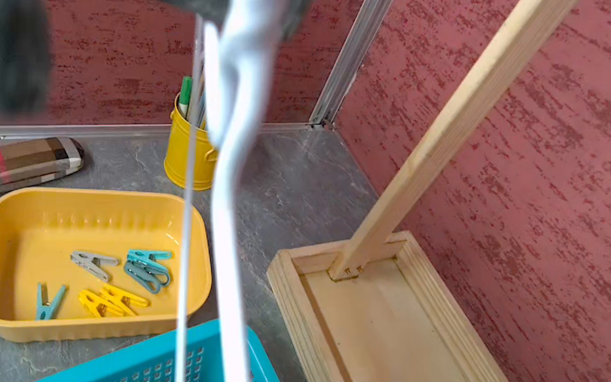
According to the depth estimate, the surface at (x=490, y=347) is 650 mm from the camera.
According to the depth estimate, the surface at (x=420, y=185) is 505 mm from the camera.
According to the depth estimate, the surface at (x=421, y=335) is 613 mm from the camera.
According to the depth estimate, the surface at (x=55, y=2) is 527 mm from the camera.
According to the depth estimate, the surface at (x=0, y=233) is 427 mm from the camera.
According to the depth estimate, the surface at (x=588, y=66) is 522 mm from the camera.
